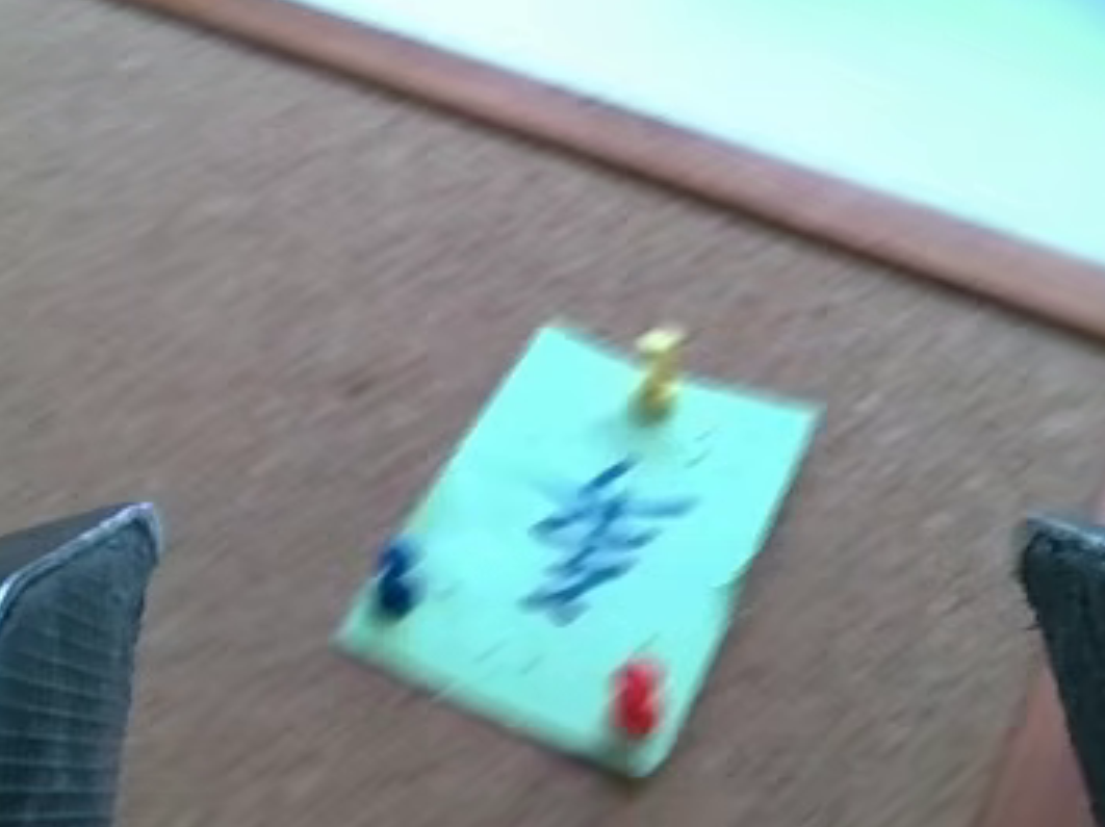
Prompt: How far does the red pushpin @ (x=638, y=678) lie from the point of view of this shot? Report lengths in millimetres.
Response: 179 mm.

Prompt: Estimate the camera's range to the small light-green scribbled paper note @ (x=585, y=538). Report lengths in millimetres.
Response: 197 mm.

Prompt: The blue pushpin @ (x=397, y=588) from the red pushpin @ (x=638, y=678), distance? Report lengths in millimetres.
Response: 39 mm.

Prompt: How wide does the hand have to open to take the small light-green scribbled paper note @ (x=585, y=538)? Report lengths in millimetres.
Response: 51 mm.

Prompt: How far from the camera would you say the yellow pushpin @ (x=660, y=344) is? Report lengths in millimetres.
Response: 217 mm.

